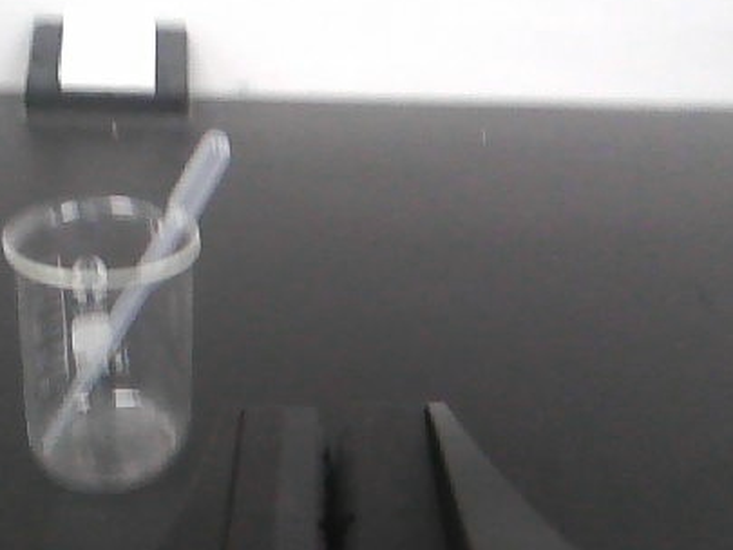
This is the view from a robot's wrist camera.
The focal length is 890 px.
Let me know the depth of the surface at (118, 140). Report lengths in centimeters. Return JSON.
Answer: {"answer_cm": 75.8}
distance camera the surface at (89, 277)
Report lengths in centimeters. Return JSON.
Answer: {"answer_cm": 32.2}
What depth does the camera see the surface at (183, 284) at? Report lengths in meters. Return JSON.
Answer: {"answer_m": 0.357}
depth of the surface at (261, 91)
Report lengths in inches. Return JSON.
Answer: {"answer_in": 36.3}
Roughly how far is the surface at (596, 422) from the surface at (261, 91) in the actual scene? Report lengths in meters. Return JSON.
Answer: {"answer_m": 0.592}
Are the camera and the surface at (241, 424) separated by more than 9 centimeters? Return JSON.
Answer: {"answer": true}
